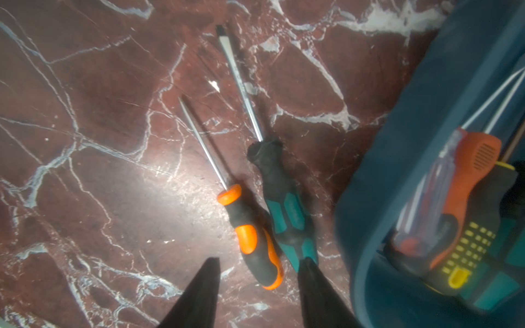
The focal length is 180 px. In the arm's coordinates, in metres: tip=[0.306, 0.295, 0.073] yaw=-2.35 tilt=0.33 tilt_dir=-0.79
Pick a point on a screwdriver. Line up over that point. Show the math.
Screwdriver: pixel (292, 224)
Spot straight below the gripper: (259, 228)
Error right in the image: about 0.022 m
Error up in the image: about 0.008 m
Image right, in the arm's axes = (cos(yaw), sin(yaw)) = (cos(-2.35), sin(-2.35)) = (-0.703, -0.711)
Image up, in the arm's axes = (-sin(yaw), cos(yaw)) = (0.711, -0.703)
Move = error right * image right + error up * image up = 0.022 * (-0.703, -0.711) + 0.008 * (0.711, -0.703) = (-0.010, -0.021) m
Target = tip + move = (0.306, 0.295) + (-0.010, -0.021) = (0.296, 0.274) m
Distance to move = sqrt((-0.010)^2 + (-0.021)^2) = 0.023 m
Lined up already (within 0.02 m)? 0.023 >= 0.02, so no
